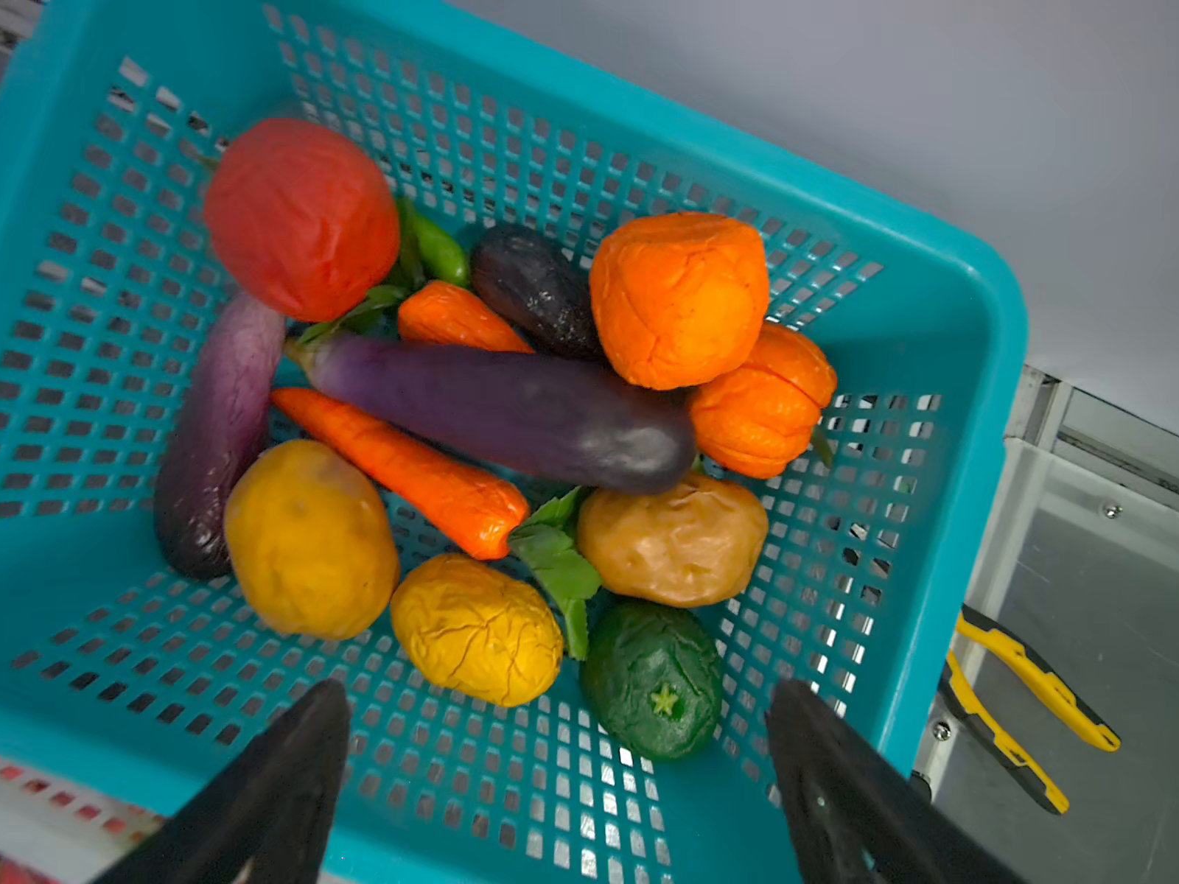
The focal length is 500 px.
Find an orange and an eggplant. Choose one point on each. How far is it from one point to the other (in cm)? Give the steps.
Orange: at (681, 268), depth: about 16.7 cm
Eggplant: at (533, 412), depth: about 20.3 cm
Gap across the image: about 6.8 cm
Depth gap = 20.3 - 16.7 = 3.6 cm
Straight-line distance = sqrt(gap across the image^2 + depth gap^2) = sqrt(6.8^2 + 3.6^2) = 7.7 cm
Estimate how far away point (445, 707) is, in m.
0.22
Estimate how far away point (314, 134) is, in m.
0.20
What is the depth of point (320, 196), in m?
0.19
